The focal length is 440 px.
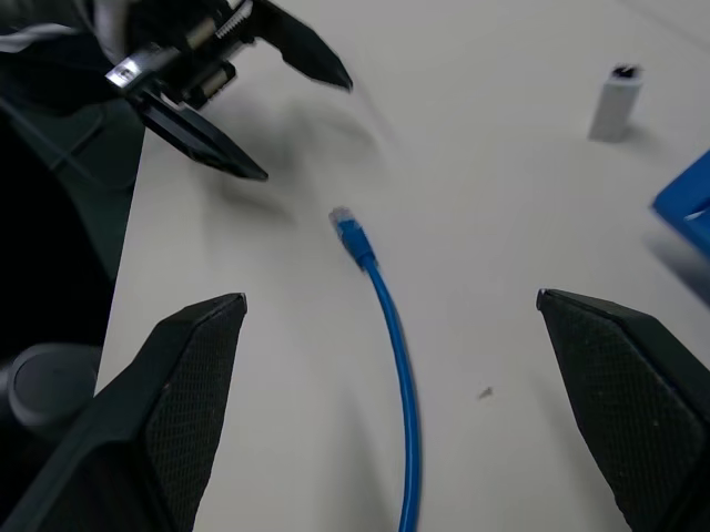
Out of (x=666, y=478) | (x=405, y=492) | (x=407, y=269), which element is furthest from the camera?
(x=407, y=269)

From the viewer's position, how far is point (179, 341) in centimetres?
7.1

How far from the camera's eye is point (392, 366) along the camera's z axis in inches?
7.19

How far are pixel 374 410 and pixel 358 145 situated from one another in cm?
16.5

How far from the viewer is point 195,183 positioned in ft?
0.920

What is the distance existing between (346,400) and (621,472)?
4.64 inches

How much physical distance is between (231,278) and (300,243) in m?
0.040

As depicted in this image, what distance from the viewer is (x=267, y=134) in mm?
293

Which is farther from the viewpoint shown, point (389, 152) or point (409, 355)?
point (389, 152)

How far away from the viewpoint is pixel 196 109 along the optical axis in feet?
0.752

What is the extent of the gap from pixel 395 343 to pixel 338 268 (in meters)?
0.055

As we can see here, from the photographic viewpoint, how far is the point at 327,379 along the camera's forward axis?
18.4 centimetres

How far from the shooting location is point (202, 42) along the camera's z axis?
0.701 feet

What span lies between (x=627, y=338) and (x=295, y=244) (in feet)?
0.593

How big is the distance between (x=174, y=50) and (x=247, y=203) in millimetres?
88

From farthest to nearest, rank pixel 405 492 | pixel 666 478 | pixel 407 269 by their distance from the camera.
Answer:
pixel 407 269, pixel 405 492, pixel 666 478

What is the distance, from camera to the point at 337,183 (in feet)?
0.839

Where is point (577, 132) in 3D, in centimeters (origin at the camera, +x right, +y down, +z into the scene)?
(13.0, -7.7, 24.7)

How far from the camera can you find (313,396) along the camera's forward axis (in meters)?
0.181

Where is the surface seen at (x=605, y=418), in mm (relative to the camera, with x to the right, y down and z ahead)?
(44, 26, 75)

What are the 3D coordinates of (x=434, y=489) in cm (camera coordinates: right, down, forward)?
(3.0, 7.8, 15.3)

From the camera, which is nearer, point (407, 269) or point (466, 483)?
point (466, 483)

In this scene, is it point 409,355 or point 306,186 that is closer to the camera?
point 409,355
